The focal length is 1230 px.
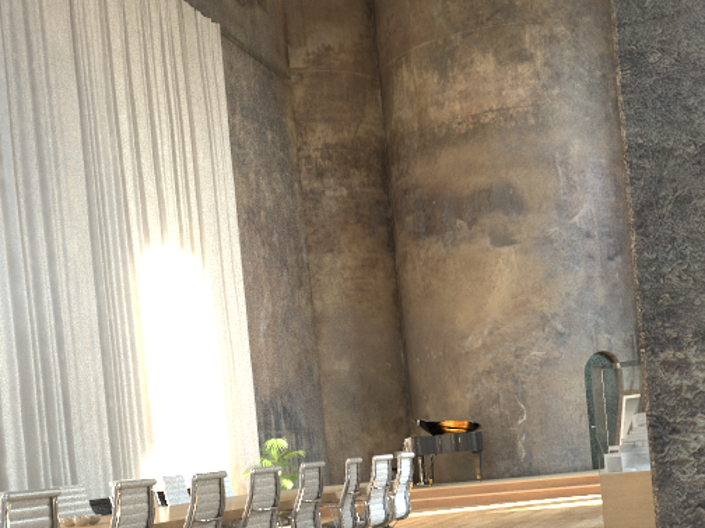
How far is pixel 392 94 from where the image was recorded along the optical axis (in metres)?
26.3

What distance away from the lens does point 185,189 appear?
20043mm

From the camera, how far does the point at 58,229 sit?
16.0 meters

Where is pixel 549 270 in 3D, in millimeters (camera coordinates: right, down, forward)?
(3770, 141, 24018)

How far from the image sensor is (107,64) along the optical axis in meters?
18.1

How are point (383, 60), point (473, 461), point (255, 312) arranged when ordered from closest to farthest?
point (255, 312) < point (473, 461) < point (383, 60)

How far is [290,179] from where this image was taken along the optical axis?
25276mm

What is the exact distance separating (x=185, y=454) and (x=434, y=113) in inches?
383

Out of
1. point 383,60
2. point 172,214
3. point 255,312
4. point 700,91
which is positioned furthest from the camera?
point 383,60

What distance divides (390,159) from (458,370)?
4.90 metres

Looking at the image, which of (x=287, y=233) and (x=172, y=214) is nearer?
(x=172, y=214)

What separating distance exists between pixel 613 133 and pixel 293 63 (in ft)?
21.7

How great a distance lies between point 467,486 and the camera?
2161 cm

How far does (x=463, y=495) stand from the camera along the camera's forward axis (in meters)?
21.6

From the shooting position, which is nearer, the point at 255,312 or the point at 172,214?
the point at 172,214

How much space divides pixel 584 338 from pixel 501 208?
296cm

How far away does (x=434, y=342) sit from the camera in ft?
81.5

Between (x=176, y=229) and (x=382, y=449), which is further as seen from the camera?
(x=382, y=449)

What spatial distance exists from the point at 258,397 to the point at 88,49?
7051 millimetres

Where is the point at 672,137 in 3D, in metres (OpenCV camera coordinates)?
(0.63, -0.24, 2.53)

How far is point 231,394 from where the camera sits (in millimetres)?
20397

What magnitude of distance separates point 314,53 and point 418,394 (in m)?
7.29

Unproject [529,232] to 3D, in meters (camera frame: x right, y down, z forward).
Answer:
(3.39, -0.57, 24.13)
